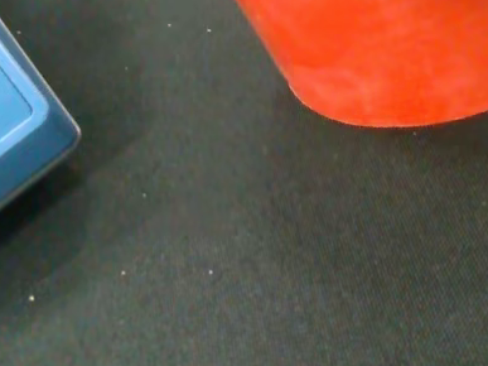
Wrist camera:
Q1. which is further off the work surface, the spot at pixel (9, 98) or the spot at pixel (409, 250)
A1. the spot at pixel (9, 98)

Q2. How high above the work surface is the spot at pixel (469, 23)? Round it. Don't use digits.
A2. one inch

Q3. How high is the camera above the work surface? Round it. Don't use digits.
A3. five inches

